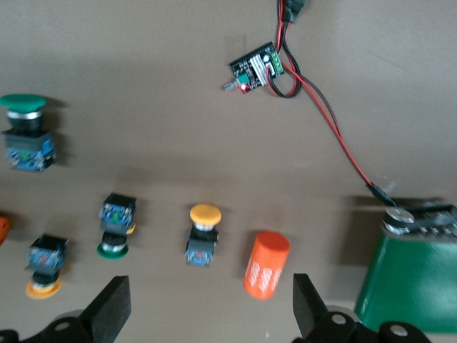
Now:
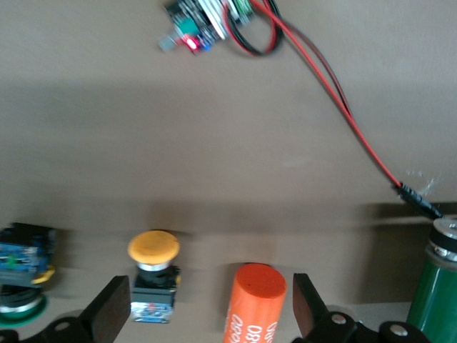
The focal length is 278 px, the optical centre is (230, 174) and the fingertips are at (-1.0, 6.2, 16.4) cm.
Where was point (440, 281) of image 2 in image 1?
[386, 247]
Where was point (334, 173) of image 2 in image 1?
[327, 173]
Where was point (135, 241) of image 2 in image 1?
[194, 208]
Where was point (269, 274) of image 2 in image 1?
[278, 238]
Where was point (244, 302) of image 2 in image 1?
[262, 253]
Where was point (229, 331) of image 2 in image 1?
[250, 273]
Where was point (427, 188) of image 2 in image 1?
[389, 187]
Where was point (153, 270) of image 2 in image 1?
[203, 230]
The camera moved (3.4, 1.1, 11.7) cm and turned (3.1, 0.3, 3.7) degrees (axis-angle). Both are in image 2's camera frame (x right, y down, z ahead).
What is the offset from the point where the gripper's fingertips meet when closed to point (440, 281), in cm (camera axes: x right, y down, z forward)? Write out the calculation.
Match in image 1: (386, 247)
Lens distortion: small
Corrected for the turn = (386, 247) rotated by (-3.1, -0.3, -3.7) degrees = (391, 253)
Shift in x = 391 − 440 = -49 px
Pixels from centre = 391 − 230 = 161 px
Depth = (focal length × move right − pixels from centre × move ahead) / shift = (278 × 3.4 − 161 × 11.7) / (-49) = (945.2 − 1883.7) / (-49) = -938.5 / (-49) = 19.2 cm
Right of the camera ≈ 14.7 cm
Down from the camera ≈ 7.4 cm
Offset = (right, down, depth) − fingertips = (14.7, 7.4, 19.2) − (-1.0, 6.2, 16.4) = (15.7, 1.2, 2.8) cm
If I closed now, would that point be between the fingertips? no
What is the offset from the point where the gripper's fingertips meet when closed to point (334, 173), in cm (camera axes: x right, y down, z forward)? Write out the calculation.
Match in image 1: (327, 173)
Lens distortion: small
Corrected for the turn = (327, 173) rotated by (-3.1, -0.3, -3.7) degrees = (326, 182)
Shift in y = 182 − 173 = 9 px, too small to triangulate
Estimated depth ≈ 23.4 cm
Right of the camera = (x − centre x) × depth / focal length = (334 − 230) × 23.4 / 278 = 8.8 cm
Down from the camera = (y − centre y) × depth / focal length = (173 − 174) × 23.4 / 278 = -0.1 cm
Offset = (right, down, depth) − fingertips = (8.8, -0.1, 23.4) − (-1.0, 6.2, 16.4) = (9.8, -6.3, 7.0) cm
If I closed now, would that point be between the fingertips? no
